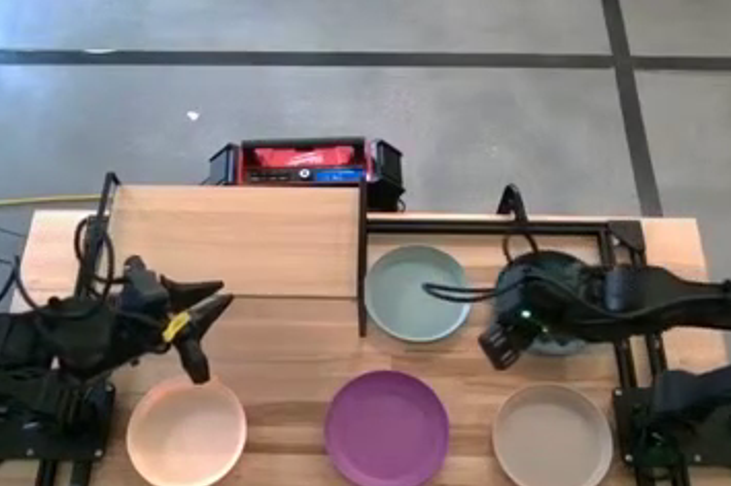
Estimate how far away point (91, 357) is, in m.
0.71
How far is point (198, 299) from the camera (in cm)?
84.2
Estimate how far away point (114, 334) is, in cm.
75.6
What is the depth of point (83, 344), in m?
0.67
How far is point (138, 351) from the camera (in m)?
0.77
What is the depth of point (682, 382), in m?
0.90
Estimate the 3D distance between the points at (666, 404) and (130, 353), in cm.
70.8
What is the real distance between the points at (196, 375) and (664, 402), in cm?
63.1
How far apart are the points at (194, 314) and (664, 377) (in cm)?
64.9
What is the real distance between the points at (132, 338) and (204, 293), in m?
0.12
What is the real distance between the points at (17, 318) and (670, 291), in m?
0.72
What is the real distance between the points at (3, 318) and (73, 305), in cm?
11.7
